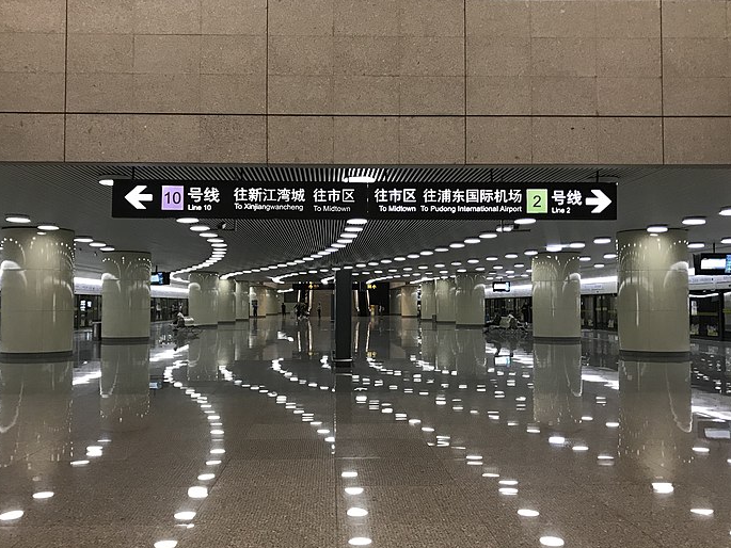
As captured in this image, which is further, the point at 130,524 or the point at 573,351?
the point at 573,351

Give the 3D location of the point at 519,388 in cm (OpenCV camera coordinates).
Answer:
(344, 257, 1383)

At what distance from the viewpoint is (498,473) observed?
6699 millimetres

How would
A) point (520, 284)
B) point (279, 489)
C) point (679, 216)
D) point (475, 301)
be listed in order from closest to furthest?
point (279, 489) → point (679, 216) → point (475, 301) → point (520, 284)

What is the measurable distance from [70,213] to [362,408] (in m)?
11.3

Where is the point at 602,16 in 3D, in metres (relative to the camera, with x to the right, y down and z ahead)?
(3.69, -4.02, 9.74)

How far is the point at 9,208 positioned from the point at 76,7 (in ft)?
28.7

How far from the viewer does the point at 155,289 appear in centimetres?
6389

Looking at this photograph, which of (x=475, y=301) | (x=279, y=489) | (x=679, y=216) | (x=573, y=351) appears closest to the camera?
(x=279, y=489)

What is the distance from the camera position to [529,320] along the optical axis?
66.8 m

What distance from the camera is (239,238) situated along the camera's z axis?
25.3 metres

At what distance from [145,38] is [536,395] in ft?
32.3

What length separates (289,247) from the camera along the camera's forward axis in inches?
1182

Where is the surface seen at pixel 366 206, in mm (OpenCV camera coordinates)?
(14, -1063, 9693)

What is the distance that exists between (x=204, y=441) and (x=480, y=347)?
70.6ft

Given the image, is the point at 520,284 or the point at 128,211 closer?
the point at 128,211

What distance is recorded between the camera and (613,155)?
9.67 metres

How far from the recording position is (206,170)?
1018 cm

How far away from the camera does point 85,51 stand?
931cm

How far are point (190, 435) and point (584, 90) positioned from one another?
7.87 m

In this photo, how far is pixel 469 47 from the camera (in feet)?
31.6

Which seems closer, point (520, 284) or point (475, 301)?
point (475, 301)

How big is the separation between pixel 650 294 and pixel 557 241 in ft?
19.4
